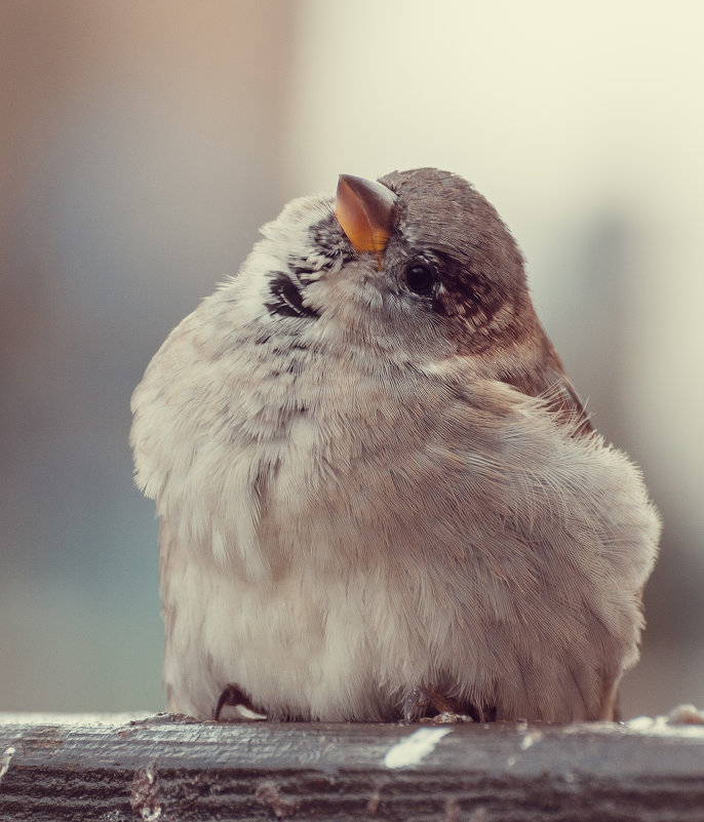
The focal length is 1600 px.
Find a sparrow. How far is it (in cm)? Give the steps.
Location: (385, 480)
Edges: (286, 205), (475, 718)
Span in pixels = √((475 − 286)² + (718 − 205)²) = 547 px
Physical span ≈ 8.6 cm
Depth = focal length × physical span ÷ span in pixels = 1600 × 8.6 ÷ 547 = 25.2 cm
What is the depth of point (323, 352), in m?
0.255
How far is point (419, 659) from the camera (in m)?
0.242
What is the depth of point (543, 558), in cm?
24.8
